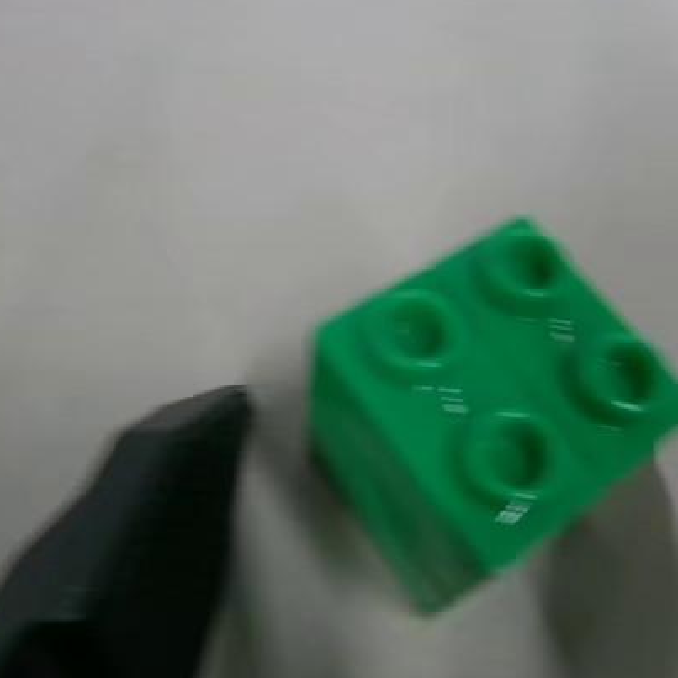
Could you tell me the width of the green cube? [centimetres] Number only. -> 4.5
What is the distance between the camera and the green cube? [centimetres] Number only. -> 7.9
